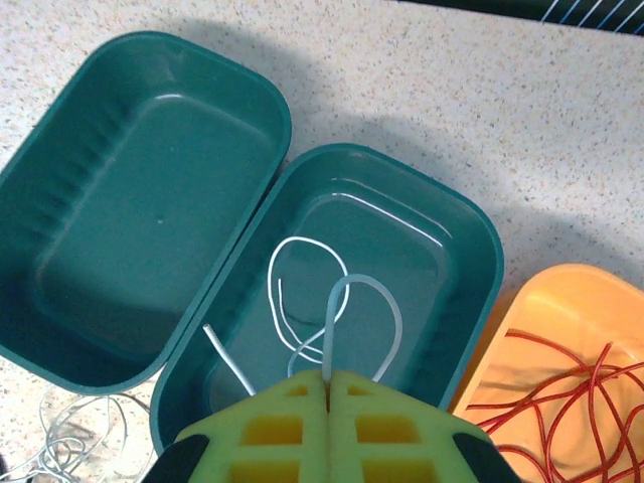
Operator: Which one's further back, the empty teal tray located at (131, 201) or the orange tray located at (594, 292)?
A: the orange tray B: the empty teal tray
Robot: B
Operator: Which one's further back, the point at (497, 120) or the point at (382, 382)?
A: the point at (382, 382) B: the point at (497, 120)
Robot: B
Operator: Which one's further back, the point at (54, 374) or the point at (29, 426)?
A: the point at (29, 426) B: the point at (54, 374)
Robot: A
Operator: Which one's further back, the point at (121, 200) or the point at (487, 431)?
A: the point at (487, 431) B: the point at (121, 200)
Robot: B
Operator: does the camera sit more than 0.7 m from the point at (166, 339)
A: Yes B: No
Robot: B
